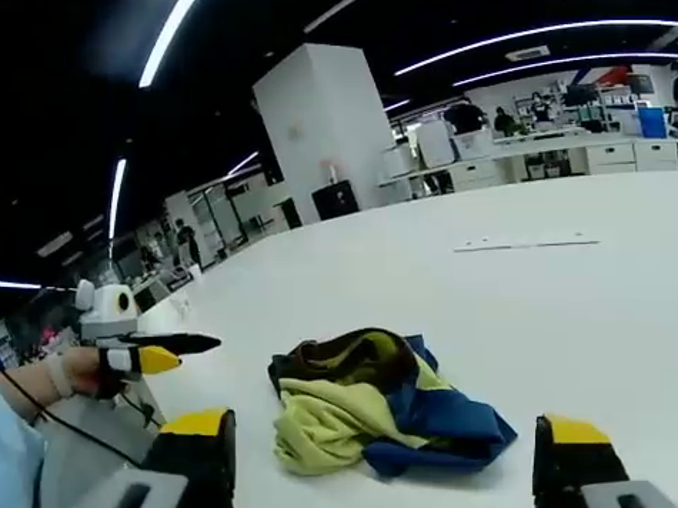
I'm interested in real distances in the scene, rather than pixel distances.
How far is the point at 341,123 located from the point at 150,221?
4737 mm

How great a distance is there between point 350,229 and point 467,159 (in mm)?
1479

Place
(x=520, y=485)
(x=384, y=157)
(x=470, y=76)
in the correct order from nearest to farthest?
(x=520, y=485)
(x=384, y=157)
(x=470, y=76)

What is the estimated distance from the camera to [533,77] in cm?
412.9

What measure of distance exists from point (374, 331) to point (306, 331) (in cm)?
24.3

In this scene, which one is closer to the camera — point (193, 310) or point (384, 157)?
point (193, 310)

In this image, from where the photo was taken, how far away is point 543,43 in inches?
126.97

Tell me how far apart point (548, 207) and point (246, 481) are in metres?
0.79

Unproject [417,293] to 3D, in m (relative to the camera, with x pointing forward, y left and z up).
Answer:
(0.468, -0.125, -0.063)

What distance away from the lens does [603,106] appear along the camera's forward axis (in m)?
2.94

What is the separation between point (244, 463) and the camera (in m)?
0.25

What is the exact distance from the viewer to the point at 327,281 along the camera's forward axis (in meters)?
0.68

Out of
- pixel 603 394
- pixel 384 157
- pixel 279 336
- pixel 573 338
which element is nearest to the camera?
pixel 603 394

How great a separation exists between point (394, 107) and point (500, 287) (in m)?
5.75

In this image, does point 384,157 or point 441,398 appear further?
point 384,157

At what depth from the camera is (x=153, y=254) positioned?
5.06 metres

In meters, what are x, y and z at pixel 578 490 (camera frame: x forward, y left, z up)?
(0.039, -0.058, -0.060)

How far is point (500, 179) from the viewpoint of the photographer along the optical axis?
204.6cm

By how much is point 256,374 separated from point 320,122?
2701 mm

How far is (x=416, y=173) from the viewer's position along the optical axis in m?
2.38

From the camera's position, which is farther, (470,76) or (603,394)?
(470,76)

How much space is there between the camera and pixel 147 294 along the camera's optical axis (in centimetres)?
454.6

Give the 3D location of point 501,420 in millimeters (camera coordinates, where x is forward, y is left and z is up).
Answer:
(184, -124, -130)
